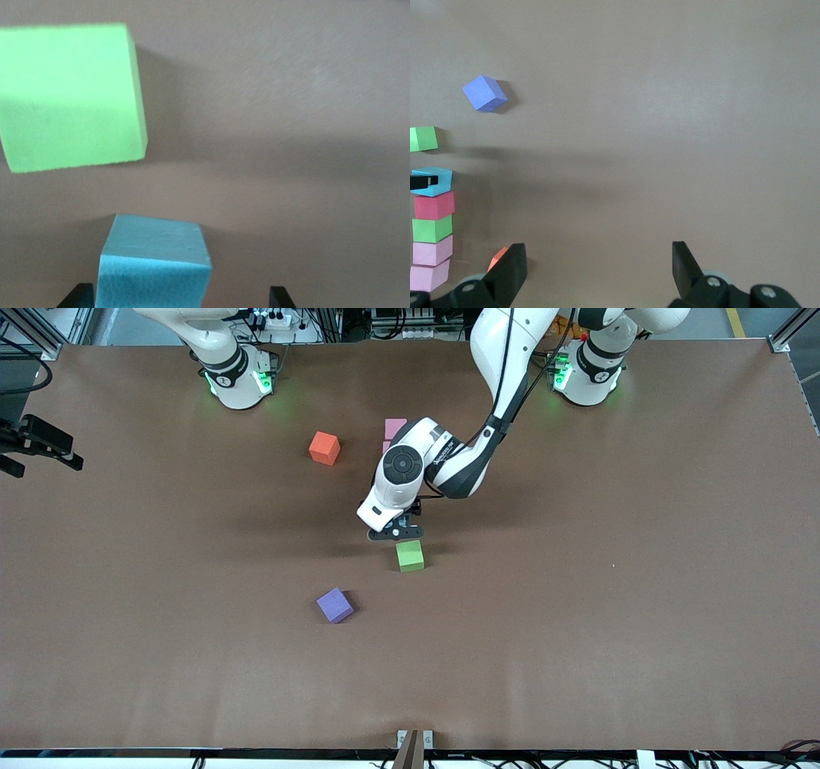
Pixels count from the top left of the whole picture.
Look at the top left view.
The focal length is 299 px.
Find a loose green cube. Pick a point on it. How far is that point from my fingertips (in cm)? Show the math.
Where the fingertips would meet: at (182, 301), depth ≈ 16.4 cm
Loose green cube: at (60, 96), depth ≈ 12.6 cm
Forward = object depth - fingertip depth = 12.6 - 16.4 = -3.8 cm
Right of the fingertips ≈ -5.0 cm
Down from the fingertips ≈ -10.1 cm
Distance = sqrt(forward^2 + right^2 + down^2) = sqrt((-3.8)^2 + (-5.0)^2 + (-10.1)^2) = 11.9 cm
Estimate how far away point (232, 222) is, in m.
0.217
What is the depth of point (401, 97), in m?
0.210
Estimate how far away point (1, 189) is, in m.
0.189
